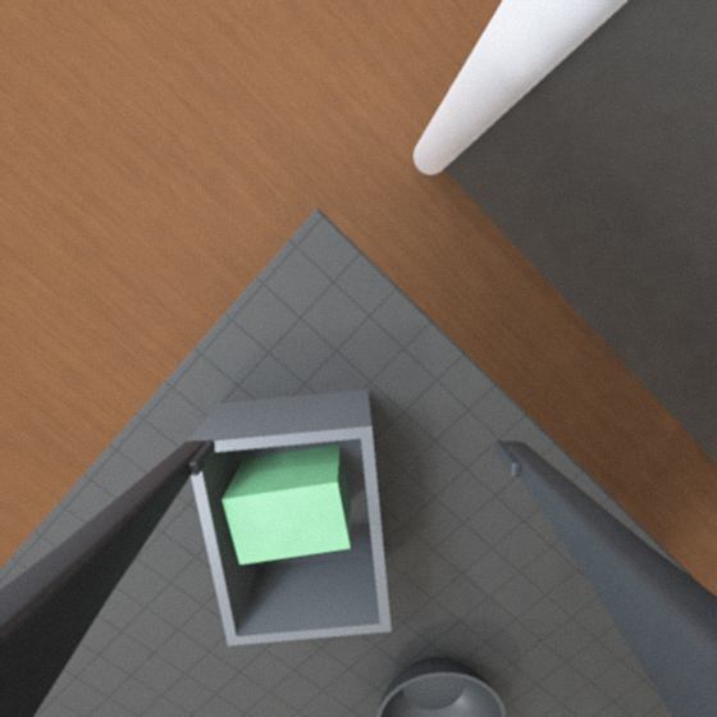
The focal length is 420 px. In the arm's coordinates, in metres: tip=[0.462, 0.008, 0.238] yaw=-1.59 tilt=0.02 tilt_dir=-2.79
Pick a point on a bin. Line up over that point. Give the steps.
Bin: pixel (307, 580)
Where the gripper would land: (354, 345)
Gap right in the image ≈ -0.032 m
Gap up in the image ≈ -0.162 m
Image right, in the arm's axes = (cos(yaw), sin(yaw)) = (cos(-1.59), sin(-1.59)) = (-0.019, -1.000)
Image up, in the arm's axes = (-sin(yaw), cos(yaw)) = (1.000, -0.019)
Move = gap right * image right + gap up * image up = -0.032 * (-0.019, -1.000) + (-0.162) * (1.000, -0.019) = (-0.161, 0.035) m
New position = tip + move = (0.462, 0.008) + (-0.161, 0.035) = (0.301, 0.043) m
Length of the move = sqrt((-0.161)^2 + 0.035^2) = 0.165 m
Lined up already (within 0.02 m)? 0.165 >= 0.02, so no
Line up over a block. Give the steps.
Block: pixel (290, 505)
Where the gripper would land: (354, 345)
Gap right in the image ≈ -0.036 m
Gap up in the image ≈ -0.083 m
Image right, in the arm's axes = (cos(yaw), sin(yaw)) = (cos(-1.59), sin(-1.59)) = (-0.019, -1.000)
Image up, in the arm's axes = (-sin(yaw), cos(yaw)) = (1.000, -0.019)
Move = gap right * image right + gap up * image up = -0.036 * (-0.019, -1.000) + (-0.083) * (1.000, -0.019) = (-0.082, 0.038) m
New position = tip + move = (0.462, 0.008) + (-0.082, 0.038) = (0.380, 0.046) m
Length of the move = sqrt((-0.082)^2 + 0.038^2) = 0.090 m
Lined up already (within 0.02 m)? 0.090 >= 0.02, so no
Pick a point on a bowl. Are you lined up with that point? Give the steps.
Bowl: pixel (439, 692)
Where the gripper would land: (354, 345)
Gap right in the image ≈ 0.068 m
Gap up in the image ≈ -0.286 m
Image right, in the arm's axes = (cos(yaw), sin(yaw)) = (cos(-1.59), sin(-1.59)) = (-0.019, -1.000)
Image up, in the arm's axes = (-sin(yaw), cos(yaw)) = (1.000, -0.019)
Move = gap right * image right + gap up * image up = 0.068 * (-0.019, -1.000) + (-0.286) * (1.000, -0.019) = (-0.287, -0.063) m
New position = tip + move = (0.462, 0.008) + (-0.287, -0.063) = (0.175, -0.055) m
Length of the move = sqrt((-0.287)^2 + (-0.063)^2) = 0.294 m
Lined up (within 0.02 m)? 0.294 >= 0.02, so no
